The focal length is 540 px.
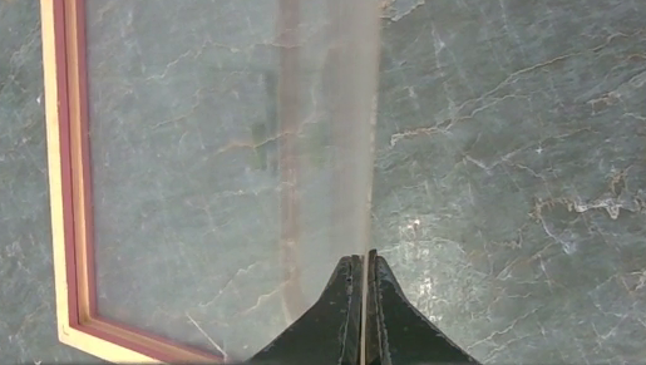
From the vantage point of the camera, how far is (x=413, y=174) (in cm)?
27.6

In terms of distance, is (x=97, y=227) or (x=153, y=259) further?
(x=97, y=227)

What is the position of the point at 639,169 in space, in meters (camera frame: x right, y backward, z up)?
(0.134, -0.218, 0.005)

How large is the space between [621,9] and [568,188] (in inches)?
3.07

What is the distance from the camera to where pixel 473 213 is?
260 mm

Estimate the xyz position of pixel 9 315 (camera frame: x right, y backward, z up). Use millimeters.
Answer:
(-287, -517, -123)

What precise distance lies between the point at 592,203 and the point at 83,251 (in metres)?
0.365

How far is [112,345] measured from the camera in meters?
0.400

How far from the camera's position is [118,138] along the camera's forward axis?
0.404 meters

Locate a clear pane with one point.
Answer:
(230,117)

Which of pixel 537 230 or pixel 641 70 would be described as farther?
pixel 537 230

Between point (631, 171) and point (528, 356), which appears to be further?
point (528, 356)

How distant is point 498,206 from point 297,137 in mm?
122

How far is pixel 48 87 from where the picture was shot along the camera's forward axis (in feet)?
1.356

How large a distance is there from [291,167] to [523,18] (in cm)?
14.9

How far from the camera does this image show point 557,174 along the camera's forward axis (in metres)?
0.237

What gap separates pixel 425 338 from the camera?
8.6cm

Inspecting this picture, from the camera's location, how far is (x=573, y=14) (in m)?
0.228
